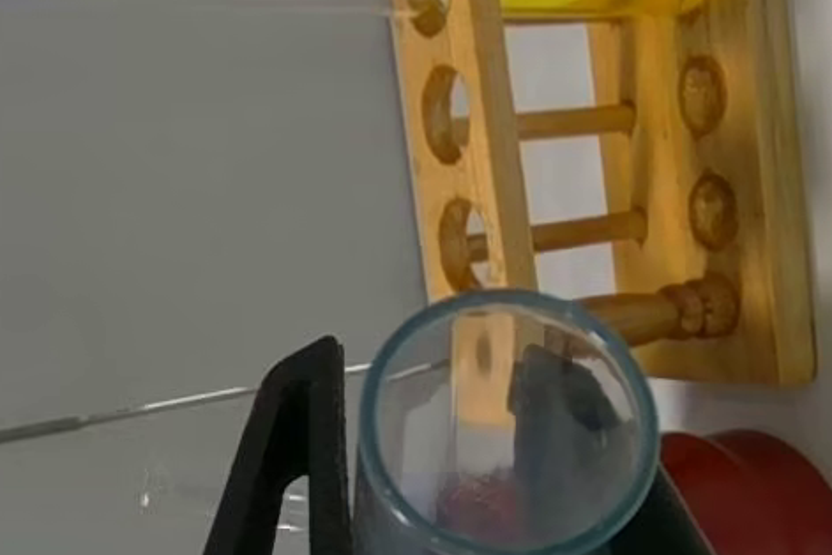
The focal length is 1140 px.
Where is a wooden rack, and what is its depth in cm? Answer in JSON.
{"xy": [703, 223], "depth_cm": 30.1}
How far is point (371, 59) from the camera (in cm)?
47.5
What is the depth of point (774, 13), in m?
0.273
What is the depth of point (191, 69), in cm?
44.6
